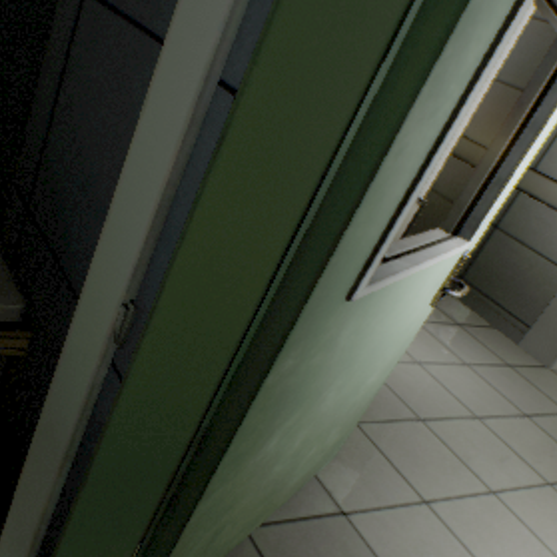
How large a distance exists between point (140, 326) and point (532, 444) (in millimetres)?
3415

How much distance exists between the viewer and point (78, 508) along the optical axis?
115 cm

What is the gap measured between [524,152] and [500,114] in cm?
389

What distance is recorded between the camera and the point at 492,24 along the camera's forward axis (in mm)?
1135

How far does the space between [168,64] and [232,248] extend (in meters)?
0.29

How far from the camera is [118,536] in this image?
1268 millimetres

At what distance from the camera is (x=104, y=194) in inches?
45.1

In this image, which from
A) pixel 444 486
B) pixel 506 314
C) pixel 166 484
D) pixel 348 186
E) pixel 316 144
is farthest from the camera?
pixel 506 314

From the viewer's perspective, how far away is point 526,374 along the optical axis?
4.86 meters

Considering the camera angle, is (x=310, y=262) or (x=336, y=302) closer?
(x=310, y=262)

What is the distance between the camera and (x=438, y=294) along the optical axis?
93.1 inches

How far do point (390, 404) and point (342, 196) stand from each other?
8.59 feet

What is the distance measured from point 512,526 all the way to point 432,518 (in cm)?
46

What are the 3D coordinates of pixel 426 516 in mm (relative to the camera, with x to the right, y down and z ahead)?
(601, 1018, 2788)

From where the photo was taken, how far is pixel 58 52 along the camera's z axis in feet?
4.52

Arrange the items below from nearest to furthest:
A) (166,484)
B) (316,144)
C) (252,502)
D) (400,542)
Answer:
(316,144) → (166,484) → (252,502) → (400,542)

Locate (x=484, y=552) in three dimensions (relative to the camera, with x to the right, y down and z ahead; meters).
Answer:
(0.82, 1.14, 2.75)

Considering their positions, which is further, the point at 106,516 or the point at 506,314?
the point at 506,314

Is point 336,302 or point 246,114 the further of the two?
point 336,302

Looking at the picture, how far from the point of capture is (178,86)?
94cm

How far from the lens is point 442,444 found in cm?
341

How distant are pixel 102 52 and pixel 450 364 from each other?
3.65 meters

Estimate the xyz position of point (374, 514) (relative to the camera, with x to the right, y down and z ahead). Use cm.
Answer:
(37, 97, 263)
